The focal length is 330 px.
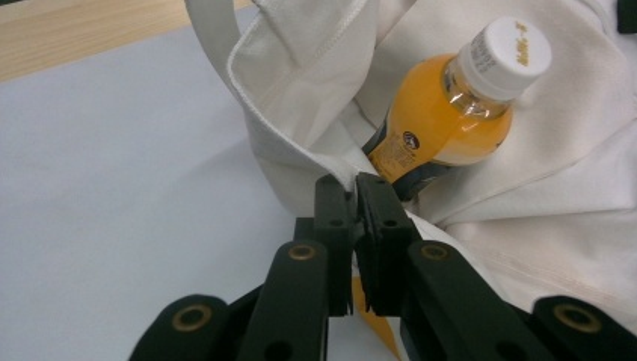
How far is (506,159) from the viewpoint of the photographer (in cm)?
22.1

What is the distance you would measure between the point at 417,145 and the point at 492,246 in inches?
4.40

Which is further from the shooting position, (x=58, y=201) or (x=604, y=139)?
(x=58, y=201)

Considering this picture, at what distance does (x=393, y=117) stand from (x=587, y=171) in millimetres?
133

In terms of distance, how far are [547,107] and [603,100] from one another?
0.092 ft

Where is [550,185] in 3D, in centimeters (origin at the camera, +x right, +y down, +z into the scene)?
(14.9, 0.3, 20.9)

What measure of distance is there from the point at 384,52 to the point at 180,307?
22.4 cm

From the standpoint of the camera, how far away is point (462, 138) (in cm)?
15.3

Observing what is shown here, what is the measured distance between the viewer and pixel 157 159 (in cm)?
25.5

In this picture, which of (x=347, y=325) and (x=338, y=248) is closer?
(x=338, y=248)

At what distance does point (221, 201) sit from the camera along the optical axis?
0.829 ft

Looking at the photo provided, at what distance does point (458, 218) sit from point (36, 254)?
292 mm

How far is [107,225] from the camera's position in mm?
233

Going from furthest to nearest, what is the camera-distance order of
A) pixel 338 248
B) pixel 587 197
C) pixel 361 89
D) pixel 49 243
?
pixel 361 89
pixel 49 243
pixel 587 197
pixel 338 248

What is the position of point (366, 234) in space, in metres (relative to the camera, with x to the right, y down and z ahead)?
(0.013, 0.015, 0.089)

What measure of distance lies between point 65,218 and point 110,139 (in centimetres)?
6.6

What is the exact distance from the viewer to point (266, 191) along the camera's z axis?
0.858 feet

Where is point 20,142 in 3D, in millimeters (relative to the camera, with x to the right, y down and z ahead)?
(-221, -28, 239)

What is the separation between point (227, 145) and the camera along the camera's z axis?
0.27 meters

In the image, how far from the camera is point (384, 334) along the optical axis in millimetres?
233

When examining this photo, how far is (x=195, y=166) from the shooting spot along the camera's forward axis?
10.15 inches

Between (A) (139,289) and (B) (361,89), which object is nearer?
(A) (139,289)

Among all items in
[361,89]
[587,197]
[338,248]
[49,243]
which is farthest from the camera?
[361,89]
